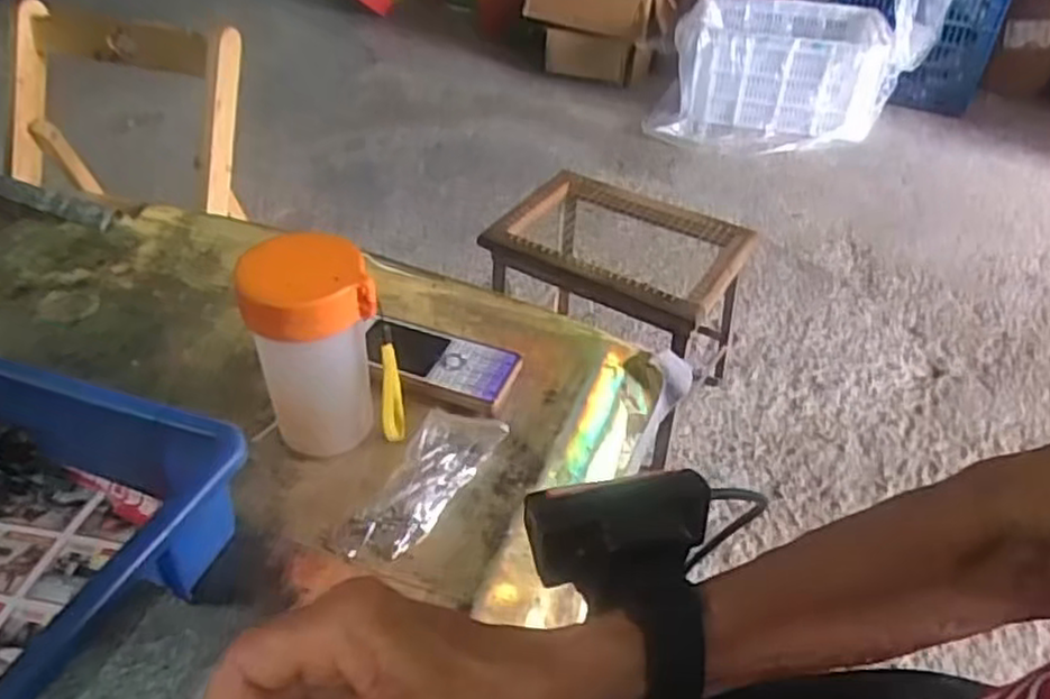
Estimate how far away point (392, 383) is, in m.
0.481
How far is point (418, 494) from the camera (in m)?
0.474
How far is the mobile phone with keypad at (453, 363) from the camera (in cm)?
56.2
